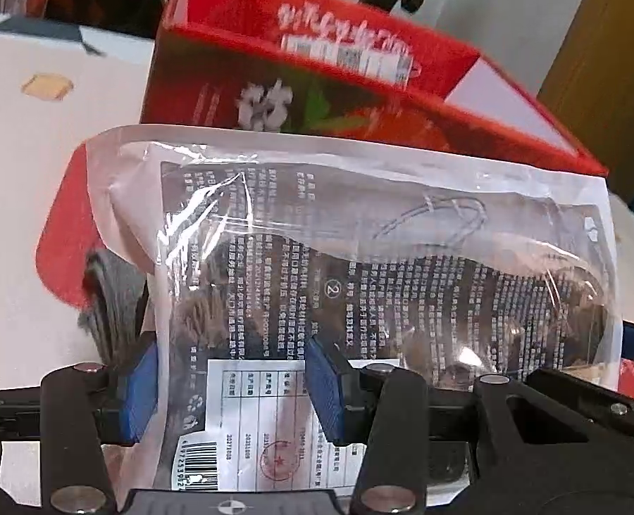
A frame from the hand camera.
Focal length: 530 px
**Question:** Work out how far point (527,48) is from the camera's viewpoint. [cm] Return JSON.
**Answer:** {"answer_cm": 88.2}

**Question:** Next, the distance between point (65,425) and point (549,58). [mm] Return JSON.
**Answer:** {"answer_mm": 943}

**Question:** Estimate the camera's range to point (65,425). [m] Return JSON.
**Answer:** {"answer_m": 0.072}

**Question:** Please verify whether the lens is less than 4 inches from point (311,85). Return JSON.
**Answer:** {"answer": false}

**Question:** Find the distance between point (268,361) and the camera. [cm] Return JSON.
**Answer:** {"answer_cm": 15.8}

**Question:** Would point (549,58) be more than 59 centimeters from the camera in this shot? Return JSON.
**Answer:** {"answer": true}

